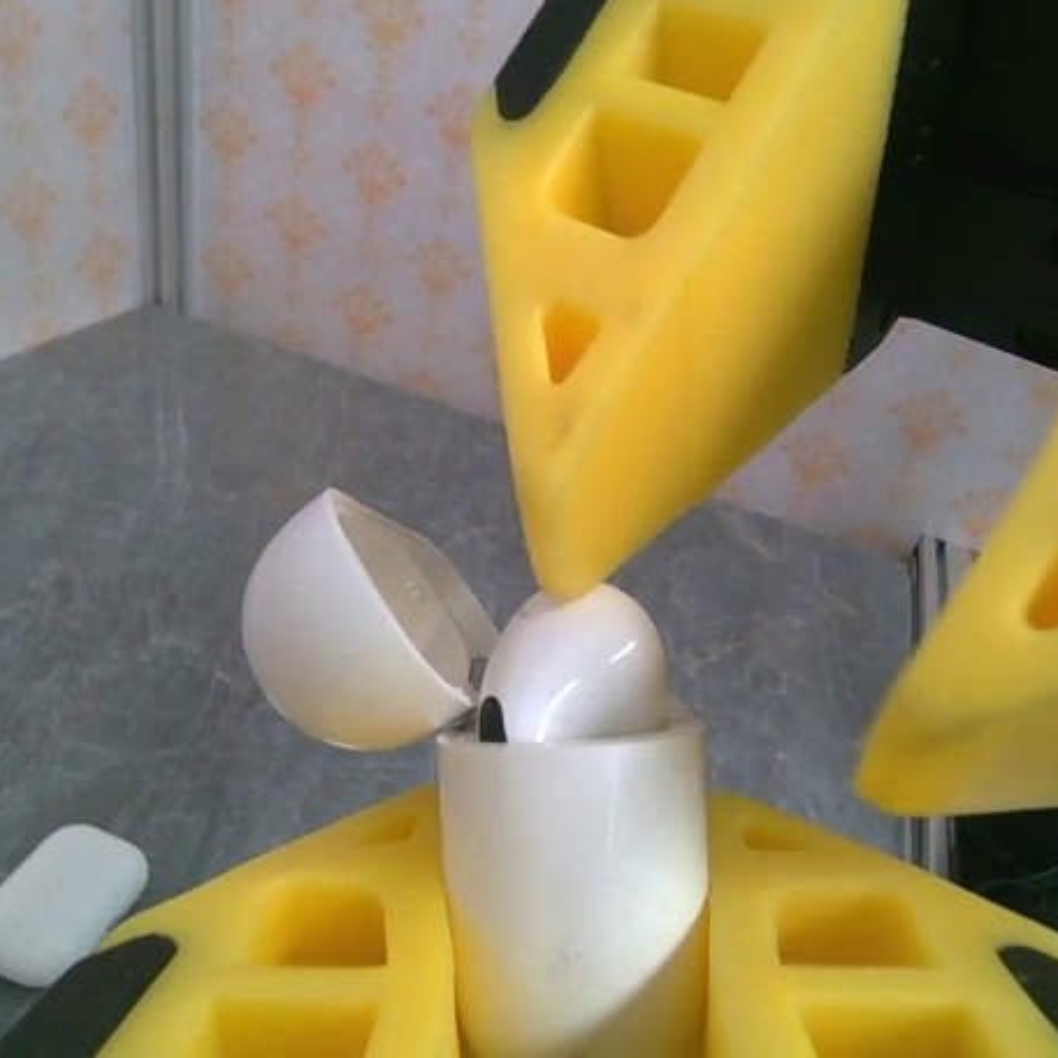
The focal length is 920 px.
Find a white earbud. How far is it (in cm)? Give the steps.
Pixel: (583, 662)
Opposite edges: (488, 671), (664, 656)
Size in the image = sqrt((664 - 488)^2 + (671 - 656)^2) = 177 px
Physical size: about 1.4 cm
Distance from the camera = focal length * physical size / size in the image = 920 * 1.4 / 177 = 7.3 cm
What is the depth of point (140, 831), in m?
0.39
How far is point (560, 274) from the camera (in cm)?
6.8
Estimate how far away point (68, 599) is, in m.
0.50
